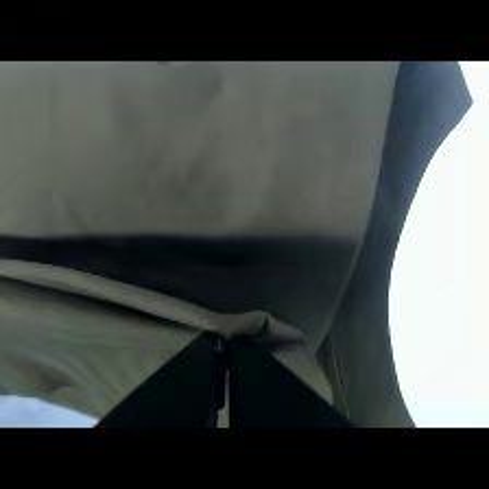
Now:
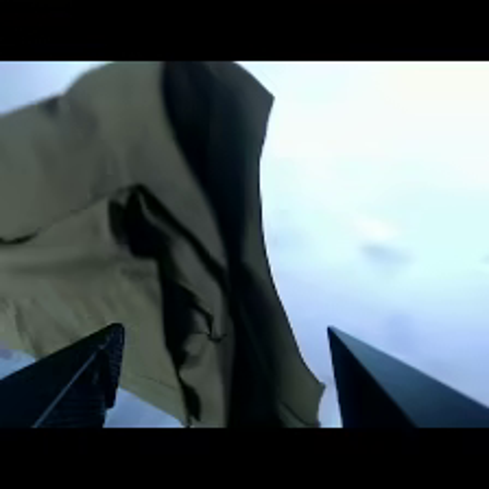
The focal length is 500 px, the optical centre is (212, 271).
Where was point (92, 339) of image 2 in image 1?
on the gripper
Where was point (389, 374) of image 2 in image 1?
on the gripper
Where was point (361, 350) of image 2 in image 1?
on the gripper
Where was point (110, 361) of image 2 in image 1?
on the gripper
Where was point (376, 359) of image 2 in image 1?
on the gripper
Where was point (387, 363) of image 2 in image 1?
on the gripper
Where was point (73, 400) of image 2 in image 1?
on the gripper
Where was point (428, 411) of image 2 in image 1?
on the gripper
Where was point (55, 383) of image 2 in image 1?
on the gripper
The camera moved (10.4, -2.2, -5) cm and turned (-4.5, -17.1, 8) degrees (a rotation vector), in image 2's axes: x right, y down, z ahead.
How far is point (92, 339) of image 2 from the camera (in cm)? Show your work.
In image 1: it moves with the camera, so can't triangulate
Depth by eye ~ 14.9 cm
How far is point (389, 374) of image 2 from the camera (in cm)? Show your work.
In image 1: it moves with the camera, so can't triangulate
Depth by eye ~ 12.6 cm
